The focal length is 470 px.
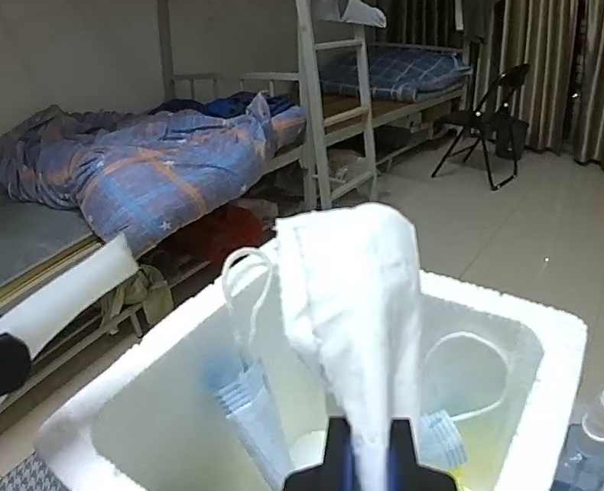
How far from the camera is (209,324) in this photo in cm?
21.1

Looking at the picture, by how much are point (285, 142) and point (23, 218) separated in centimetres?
106.9

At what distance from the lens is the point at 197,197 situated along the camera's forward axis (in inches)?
52.57

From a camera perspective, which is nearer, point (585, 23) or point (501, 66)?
point (585, 23)

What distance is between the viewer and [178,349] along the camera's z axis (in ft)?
0.647

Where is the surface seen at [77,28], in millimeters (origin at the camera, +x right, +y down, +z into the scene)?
(-1104, -1067, 1909)

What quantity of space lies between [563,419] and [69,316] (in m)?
0.171

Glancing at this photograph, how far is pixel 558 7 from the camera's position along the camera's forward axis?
8.961ft

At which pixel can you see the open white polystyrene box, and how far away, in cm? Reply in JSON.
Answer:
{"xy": [551, 372], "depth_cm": 15.9}

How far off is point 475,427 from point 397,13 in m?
3.981

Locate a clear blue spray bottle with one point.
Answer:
(582, 471)

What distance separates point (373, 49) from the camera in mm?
3418

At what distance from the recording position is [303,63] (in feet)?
5.410

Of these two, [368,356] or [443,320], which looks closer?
[368,356]

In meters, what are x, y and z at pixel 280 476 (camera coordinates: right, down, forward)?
(-0.013, 0.107, 0.200)

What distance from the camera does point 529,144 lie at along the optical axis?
330.5 centimetres

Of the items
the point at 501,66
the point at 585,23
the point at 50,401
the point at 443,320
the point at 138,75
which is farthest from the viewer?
the point at 501,66

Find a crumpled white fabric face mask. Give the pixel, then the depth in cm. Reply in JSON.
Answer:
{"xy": [360, 318], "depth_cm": 11.7}

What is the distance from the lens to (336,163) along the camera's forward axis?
2.224 meters

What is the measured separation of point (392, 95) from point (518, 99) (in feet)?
3.842
